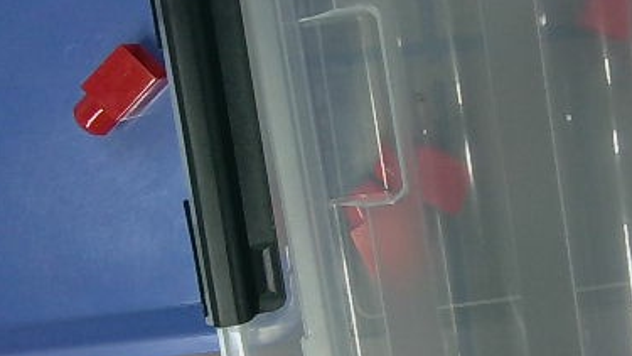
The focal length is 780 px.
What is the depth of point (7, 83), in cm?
50.3
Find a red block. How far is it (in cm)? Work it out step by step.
Location: (128, 80)
Edges: (96, 70), (138, 112)
Size in pixels = sqrt((138 - 96)^2 + (112 - 70)^2) = 59 px
Real size ≈ 3.4 cm
Depth = focal length * real size / size in pixels = 780 * 3.4 / 59 = 44.9 cm
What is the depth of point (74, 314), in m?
0.520
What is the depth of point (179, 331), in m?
0.504
